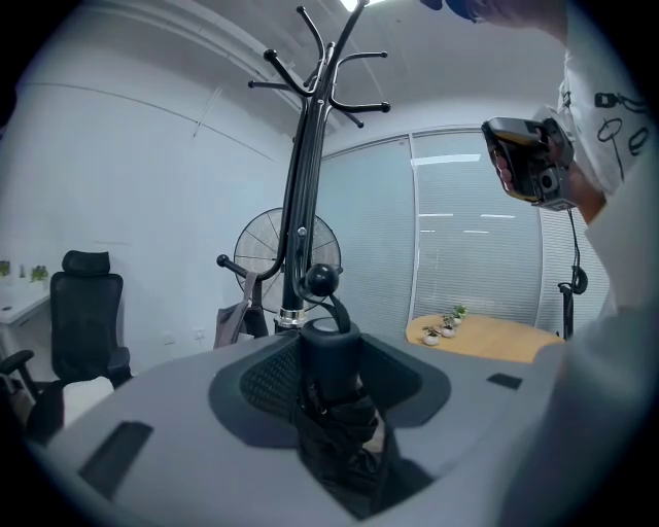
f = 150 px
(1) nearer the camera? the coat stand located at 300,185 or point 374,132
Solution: the coat stand located at 300,185
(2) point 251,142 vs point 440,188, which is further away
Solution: point 251,142
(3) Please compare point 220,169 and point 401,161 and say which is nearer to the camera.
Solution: point 220,169
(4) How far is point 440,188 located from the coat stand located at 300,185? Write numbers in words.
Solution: one hundred forty-two centimetres
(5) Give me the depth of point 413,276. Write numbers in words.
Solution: one hundred twenty-one centimetres
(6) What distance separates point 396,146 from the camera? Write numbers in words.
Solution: one hundred twenty-eight centimetres
